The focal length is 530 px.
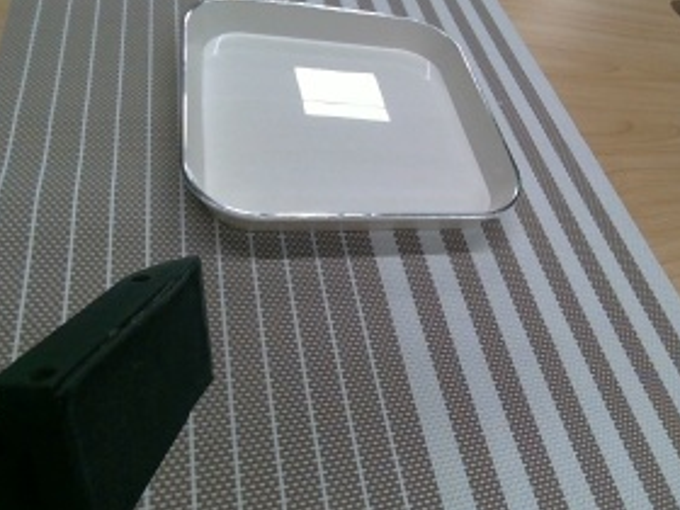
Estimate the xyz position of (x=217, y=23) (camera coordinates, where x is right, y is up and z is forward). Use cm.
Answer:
(-6.4, 12.2, 28.5)

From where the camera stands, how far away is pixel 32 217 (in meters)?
0.207

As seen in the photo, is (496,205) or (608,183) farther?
(608,183)

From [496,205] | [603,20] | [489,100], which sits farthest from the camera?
[603,20]

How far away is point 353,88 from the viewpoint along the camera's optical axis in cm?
28.6

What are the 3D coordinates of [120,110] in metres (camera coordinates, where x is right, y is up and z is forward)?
(-0.096, 0.064, 0.246)

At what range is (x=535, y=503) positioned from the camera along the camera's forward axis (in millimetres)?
174

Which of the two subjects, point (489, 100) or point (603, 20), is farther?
point (603, 20)

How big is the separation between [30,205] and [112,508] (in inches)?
6.78

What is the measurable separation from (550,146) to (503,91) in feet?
0.164

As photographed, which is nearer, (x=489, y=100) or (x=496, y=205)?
(x=496, y=205)

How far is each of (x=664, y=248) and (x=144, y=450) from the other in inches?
10.71

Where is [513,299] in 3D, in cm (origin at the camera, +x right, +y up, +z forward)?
(7.6, -2.0, 22.3)

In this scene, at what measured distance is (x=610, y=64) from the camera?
14.24 inches

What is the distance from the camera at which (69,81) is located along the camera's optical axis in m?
0.251

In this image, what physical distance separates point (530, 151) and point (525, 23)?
5.77 inches

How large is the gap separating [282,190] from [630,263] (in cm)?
17.3

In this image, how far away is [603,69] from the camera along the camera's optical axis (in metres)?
0.356

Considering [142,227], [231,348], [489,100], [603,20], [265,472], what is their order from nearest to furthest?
1. [265,472]
2. [231,348]
3. [142,227]
4. [489,100]
5. [603,20]

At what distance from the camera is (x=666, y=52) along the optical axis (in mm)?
392

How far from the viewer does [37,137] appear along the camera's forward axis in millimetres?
229

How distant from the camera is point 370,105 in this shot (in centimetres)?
28.1

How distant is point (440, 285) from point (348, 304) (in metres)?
0.042
